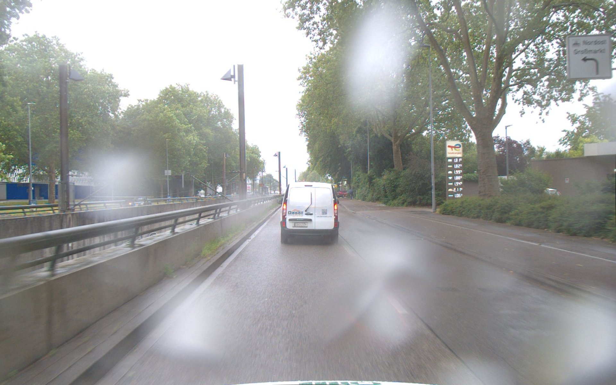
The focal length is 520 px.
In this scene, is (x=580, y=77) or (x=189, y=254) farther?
(x=580, y=77)

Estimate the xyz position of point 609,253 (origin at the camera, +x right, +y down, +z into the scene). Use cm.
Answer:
(659, 136, 1153)

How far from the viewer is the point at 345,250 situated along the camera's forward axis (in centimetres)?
1414

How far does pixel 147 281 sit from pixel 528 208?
16.4 metres

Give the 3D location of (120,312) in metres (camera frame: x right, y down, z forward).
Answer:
(-2.28, 1.38, 6.13)

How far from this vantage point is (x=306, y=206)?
47.8 ft

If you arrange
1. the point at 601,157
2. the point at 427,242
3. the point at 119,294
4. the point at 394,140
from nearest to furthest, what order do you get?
the point at 119,294, the point at 427,242, the point at 601,157, the point at 394,140

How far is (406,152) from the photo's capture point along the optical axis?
2096 inches

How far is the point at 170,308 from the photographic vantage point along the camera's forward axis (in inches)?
252

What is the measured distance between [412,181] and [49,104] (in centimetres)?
5009

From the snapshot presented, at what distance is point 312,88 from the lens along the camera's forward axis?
147 feet

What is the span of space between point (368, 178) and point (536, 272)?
57.0m

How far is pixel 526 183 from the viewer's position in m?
27.8

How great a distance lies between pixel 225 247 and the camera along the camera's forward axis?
1278cm

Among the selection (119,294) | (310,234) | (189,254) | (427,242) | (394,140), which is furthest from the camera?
(394,140)

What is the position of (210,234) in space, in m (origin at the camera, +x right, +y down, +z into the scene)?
(-2.50, 1.05, 12.62)

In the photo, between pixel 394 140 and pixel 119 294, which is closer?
pixel 119 294

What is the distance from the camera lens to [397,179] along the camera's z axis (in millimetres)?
49151

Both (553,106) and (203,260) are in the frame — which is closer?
(203,260)

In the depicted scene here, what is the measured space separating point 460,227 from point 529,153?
27.5 meters

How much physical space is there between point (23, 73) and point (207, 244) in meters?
62.4

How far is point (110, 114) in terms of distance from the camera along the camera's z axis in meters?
68.9

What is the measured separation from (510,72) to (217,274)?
25221 millimetres
